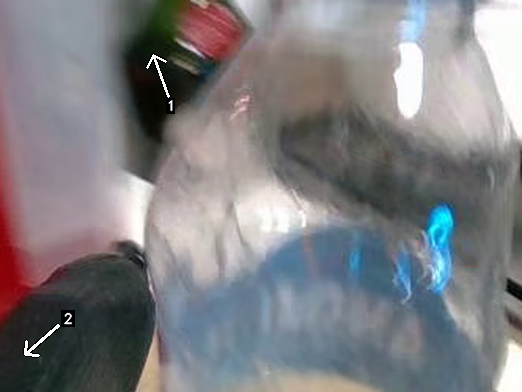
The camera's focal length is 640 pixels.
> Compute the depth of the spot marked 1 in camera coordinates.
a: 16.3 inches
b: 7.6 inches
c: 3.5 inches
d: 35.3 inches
a: 16.3 inches
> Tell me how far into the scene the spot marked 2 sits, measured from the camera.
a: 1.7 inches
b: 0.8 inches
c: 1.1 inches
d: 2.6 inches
d: 2.6 inches
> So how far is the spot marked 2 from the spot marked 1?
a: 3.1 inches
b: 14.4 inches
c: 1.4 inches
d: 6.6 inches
b: 14.4 inches
